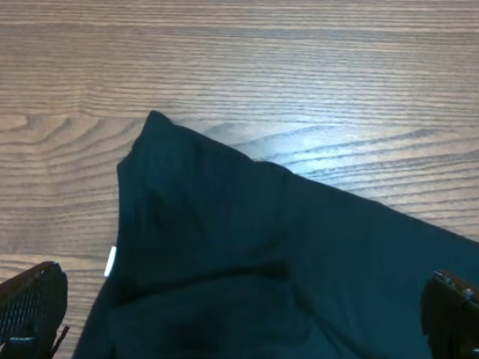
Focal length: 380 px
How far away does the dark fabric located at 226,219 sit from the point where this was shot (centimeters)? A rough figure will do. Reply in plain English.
32 cm.
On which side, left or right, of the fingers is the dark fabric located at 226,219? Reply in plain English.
Left for the dark fabric located at 226,219.
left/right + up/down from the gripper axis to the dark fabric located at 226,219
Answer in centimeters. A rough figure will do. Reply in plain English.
The gripper should go 2 cm left and 12 cm down.
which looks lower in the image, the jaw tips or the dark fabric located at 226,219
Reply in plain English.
In the image, the jaw tips appear lower than the dark fabric located at 226,219.
